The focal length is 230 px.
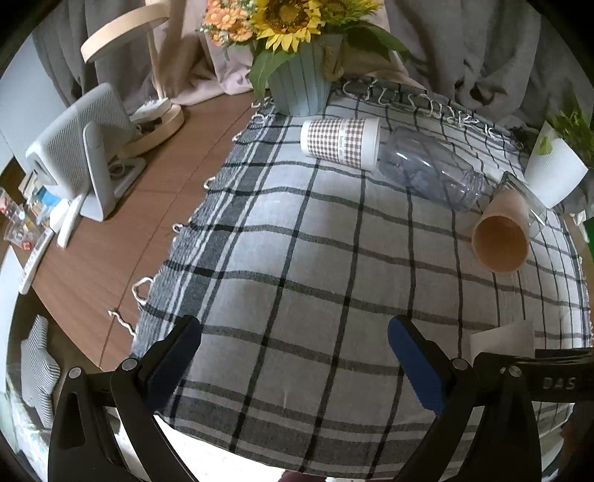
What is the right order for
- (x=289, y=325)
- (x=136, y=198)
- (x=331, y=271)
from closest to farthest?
(x=289, y=325) < (x=331, y=271) < (x=136, y=198)

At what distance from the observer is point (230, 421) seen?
0.141 metres

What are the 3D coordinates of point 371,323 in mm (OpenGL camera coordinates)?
(65, -61, -177)

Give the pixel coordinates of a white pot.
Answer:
(555, 174)

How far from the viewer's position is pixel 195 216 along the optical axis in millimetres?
245

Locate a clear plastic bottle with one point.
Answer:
(431, 172)

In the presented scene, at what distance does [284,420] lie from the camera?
141mm

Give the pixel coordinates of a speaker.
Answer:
(74, 148)

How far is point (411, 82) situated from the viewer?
355mm

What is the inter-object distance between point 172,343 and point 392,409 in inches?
6.61

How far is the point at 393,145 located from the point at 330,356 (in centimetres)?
22.6

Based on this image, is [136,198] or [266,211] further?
[136,198]

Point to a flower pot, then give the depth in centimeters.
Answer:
(299, 89), 30.0 centimeters

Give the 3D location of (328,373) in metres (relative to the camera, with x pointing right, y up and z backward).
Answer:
(0.027, -0.096, -0.159)

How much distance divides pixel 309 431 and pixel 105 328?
237 mm

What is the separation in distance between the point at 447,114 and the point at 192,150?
20.52 inches

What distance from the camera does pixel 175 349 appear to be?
0.254ft

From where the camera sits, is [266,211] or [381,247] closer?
[381,247]

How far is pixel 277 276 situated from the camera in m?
0.203

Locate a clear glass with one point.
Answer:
(530, 199)

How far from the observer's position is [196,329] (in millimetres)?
98

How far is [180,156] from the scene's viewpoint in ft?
1.061
